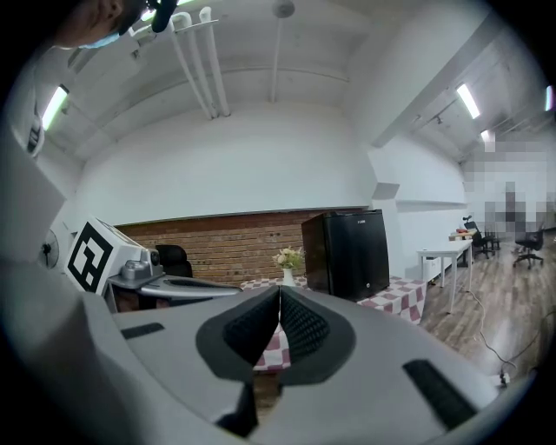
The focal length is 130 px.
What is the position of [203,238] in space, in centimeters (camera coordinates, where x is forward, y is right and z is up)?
(130.0, -83.9, -18.4)

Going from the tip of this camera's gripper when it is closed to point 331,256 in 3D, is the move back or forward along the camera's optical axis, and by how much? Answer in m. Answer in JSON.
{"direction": "forward", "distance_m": 0.496}

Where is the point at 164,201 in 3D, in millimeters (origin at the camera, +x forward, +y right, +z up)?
(1200, -1327, 233)

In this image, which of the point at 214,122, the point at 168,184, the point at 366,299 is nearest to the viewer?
the point at 366,299

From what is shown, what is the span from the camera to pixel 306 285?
983 millimetres

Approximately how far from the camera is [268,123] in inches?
57.40

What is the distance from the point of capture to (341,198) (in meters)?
1.36

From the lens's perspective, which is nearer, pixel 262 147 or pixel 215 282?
pixel 215 282

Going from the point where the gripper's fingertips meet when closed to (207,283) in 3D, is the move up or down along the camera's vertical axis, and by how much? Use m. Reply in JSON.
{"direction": "down", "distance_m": 0.032}

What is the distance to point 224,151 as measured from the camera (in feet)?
4.40

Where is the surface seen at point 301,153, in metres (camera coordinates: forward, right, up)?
(1.415, 0.242, 0.792)

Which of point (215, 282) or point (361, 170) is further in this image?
point (361, 170)

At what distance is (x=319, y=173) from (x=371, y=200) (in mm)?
689

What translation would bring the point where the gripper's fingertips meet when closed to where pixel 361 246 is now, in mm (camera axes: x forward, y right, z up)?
(524, 437, -79)

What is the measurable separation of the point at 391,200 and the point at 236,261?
1.98 metres

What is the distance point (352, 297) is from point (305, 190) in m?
1.05

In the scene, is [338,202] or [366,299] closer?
[366,299]

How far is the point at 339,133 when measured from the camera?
5.027 ft

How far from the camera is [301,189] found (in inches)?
52.75

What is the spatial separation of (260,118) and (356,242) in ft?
5.97

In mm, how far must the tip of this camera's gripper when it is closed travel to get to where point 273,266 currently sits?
1287

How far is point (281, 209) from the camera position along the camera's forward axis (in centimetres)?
130.0

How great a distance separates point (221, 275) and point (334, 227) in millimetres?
1213

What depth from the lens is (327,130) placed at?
4.996ft

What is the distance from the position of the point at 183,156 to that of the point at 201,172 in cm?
39.2

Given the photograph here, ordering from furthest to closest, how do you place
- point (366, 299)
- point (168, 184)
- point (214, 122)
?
point (214, 122) > point (168, 184) > point (366, 299)

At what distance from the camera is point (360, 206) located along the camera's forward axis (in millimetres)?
1394
